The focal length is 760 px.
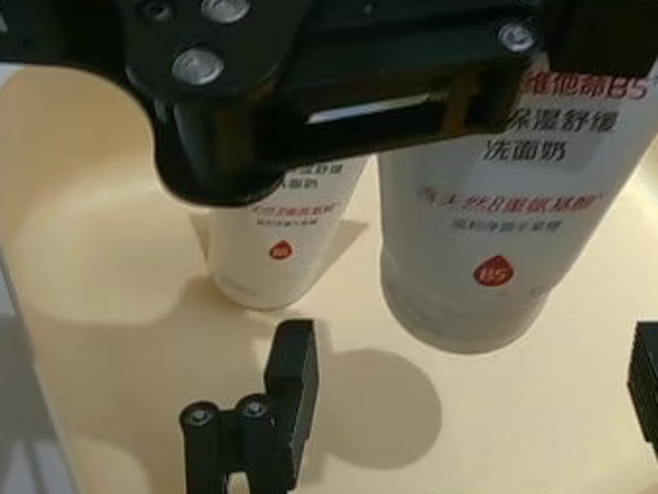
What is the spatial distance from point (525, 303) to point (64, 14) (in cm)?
11.8

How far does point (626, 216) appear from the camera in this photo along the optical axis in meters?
0.414

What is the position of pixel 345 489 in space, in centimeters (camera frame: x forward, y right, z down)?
(30.3, 0.7, 9.4)

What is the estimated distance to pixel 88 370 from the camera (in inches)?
12.54

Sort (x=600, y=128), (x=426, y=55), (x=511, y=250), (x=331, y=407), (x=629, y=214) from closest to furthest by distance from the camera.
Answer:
1. (x=426, y=55)
2. (x=600, y=128)
3. (x=511, y=250)
4. (x=331, y=407)
5. (x=629, y=214)

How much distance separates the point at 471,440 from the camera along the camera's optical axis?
322 millimetres

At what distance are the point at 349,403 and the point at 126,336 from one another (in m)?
0.096

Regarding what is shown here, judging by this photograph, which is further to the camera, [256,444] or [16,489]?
[16,489]

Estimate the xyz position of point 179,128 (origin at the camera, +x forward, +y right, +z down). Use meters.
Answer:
(0.113, -0.021, -0.017)

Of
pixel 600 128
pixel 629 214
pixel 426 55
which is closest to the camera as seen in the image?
pixel 426 55

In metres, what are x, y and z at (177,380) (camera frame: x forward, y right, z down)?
(0.321, -0.060, 0.053)

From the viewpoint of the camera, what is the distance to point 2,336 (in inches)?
12.44

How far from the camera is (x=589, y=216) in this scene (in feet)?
0.517

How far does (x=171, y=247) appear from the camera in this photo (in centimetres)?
35.3

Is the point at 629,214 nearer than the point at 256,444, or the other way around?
the point at 256,444

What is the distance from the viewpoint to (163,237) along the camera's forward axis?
0.355 m

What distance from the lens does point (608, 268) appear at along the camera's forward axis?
1.280 feet

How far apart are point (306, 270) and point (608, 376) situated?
153 mm

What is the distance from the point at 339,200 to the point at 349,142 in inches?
6.70

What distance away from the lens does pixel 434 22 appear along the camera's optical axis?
0.115 m

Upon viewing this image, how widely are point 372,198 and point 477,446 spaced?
0.132m

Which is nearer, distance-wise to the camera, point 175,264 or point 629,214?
point 175,264

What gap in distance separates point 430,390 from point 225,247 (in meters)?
0.107
